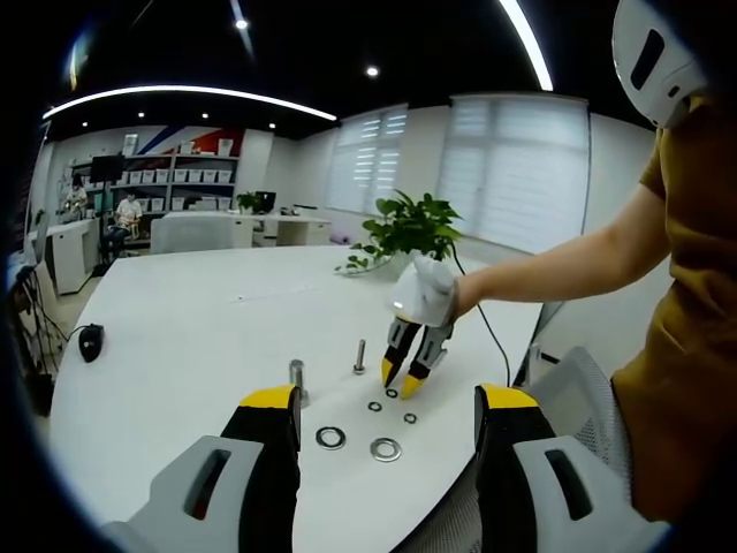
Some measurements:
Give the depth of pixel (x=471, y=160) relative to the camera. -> Close to 7.3 feet.
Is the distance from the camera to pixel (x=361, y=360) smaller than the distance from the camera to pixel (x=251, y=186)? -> yes
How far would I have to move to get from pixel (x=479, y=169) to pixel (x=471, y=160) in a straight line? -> Best guess: 0.5 feet.
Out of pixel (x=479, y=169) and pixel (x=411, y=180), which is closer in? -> Going with pixel (x=479, y=169).
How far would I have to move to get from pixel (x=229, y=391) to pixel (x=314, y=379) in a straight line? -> Somewhere around 0.4 feet.
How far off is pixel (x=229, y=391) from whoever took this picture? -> 0.9 feet from the camera.
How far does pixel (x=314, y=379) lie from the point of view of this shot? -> Depth: 1.1 feet.
